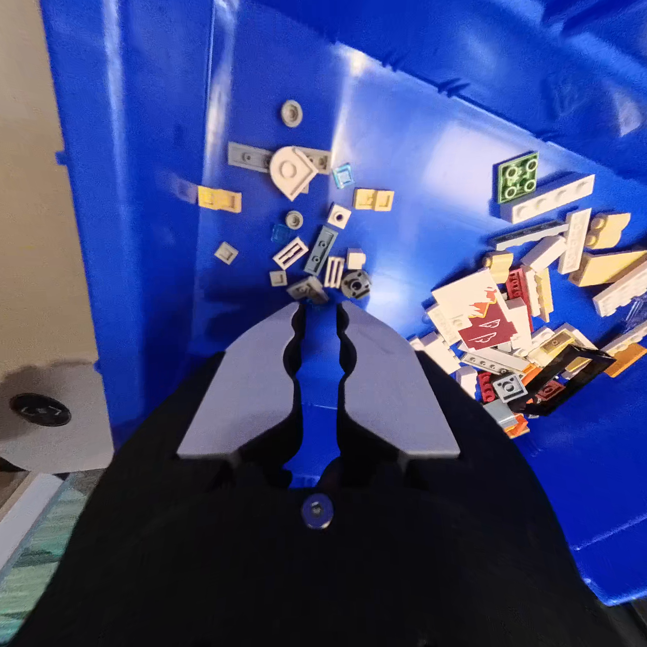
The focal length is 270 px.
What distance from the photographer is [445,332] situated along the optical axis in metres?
0.160

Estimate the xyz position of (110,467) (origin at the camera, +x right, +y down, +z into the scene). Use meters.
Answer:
(-0.048, 0.032, 0.061)

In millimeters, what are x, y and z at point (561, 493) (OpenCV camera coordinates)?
(165, 118, 188)

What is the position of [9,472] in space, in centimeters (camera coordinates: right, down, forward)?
(-179.7, 85.5, 155.6)

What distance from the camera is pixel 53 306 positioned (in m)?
0.144

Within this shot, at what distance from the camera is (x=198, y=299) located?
0.144m

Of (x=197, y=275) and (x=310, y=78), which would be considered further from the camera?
(x=197, y=275)

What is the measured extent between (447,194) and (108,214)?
5.02 inches

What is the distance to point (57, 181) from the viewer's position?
0.370ft

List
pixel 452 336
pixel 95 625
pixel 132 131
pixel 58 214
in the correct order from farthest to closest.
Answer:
pixel 452 336, pixel 58 214, pixel 132 131, pixel 95 625

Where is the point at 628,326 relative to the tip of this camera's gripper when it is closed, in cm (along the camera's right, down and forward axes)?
(18.8, 1.0, 2.2)

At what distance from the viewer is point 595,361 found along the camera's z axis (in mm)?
173

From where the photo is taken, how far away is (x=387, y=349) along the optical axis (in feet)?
0.315

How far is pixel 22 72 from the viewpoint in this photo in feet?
0.309

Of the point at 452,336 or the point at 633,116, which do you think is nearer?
the point at 633,116

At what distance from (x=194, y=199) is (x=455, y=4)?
99 mm

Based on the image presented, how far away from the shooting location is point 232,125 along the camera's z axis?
104 millimetres

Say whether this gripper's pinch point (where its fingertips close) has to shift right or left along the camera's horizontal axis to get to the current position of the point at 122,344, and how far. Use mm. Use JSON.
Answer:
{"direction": "left", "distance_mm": 73}

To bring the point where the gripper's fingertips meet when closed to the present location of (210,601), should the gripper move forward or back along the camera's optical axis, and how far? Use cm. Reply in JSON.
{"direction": "back", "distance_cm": 10.4}

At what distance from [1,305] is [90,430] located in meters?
0.107

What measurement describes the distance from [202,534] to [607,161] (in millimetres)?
186

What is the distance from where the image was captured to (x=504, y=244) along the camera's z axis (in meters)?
0.128

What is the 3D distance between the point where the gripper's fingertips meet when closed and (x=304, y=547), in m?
0.109

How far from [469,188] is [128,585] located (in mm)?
159

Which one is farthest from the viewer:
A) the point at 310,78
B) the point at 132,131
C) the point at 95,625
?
the point at 310,78

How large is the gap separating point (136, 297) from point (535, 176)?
0.164 meters

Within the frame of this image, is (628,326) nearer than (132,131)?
No
